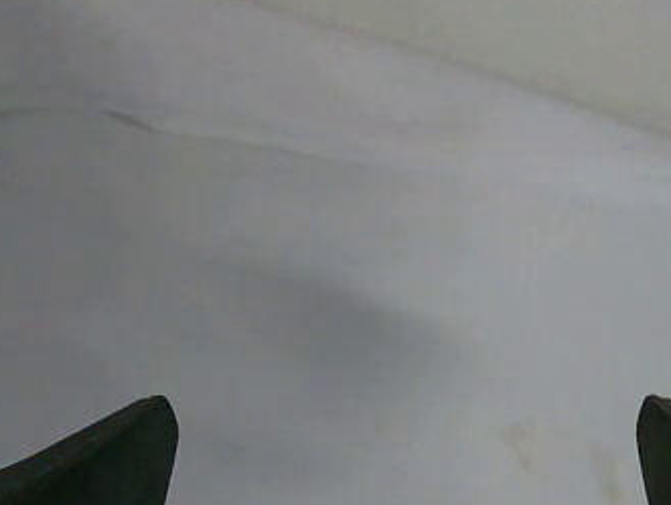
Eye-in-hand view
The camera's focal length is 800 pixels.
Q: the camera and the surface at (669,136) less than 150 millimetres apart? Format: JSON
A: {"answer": false}
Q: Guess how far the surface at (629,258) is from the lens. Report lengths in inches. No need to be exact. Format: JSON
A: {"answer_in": 9}
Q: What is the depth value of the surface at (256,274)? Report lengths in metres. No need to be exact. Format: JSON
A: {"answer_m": 0.19}
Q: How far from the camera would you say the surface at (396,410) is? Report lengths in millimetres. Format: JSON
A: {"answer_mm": 204}
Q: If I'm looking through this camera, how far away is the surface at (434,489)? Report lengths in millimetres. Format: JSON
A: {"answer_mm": 206}
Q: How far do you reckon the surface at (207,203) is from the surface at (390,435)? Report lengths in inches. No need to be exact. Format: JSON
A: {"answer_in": 3}
